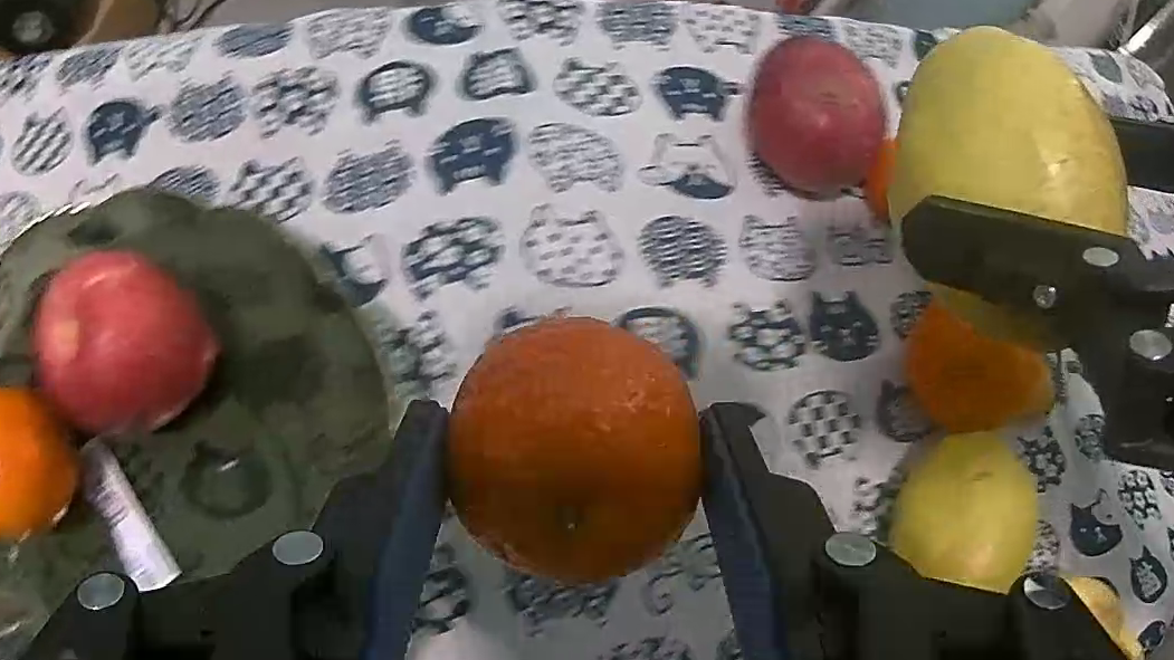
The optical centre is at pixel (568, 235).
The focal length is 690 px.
Prompt: Give the position of the red apple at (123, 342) in the camera frame (x right, y down, z forward), in millimeters.
Response: (-159, 36, 206)

